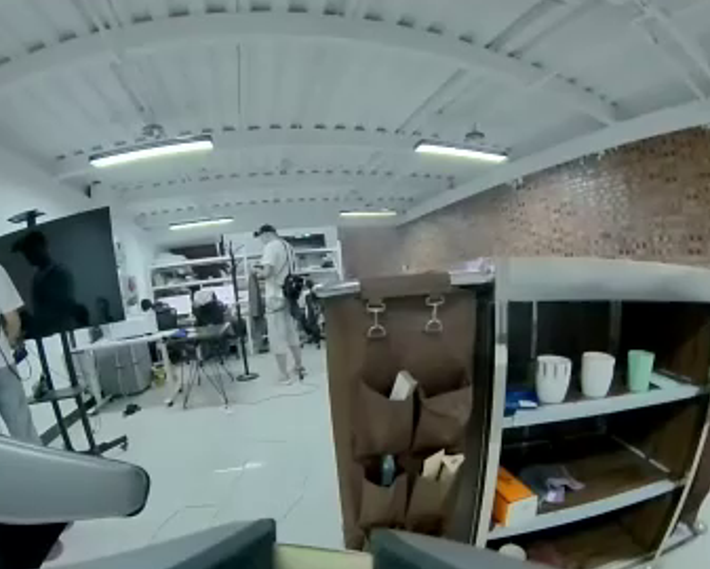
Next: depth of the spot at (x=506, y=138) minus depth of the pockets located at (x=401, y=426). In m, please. ~3.28 m
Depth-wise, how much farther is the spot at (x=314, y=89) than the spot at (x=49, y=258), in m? ~1.39 m
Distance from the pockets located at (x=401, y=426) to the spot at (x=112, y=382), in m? ~4.09 m
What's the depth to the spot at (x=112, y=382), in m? ~3.12 m
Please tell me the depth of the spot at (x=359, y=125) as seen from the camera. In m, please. ~3.69 m
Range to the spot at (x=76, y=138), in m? ~2.67 m
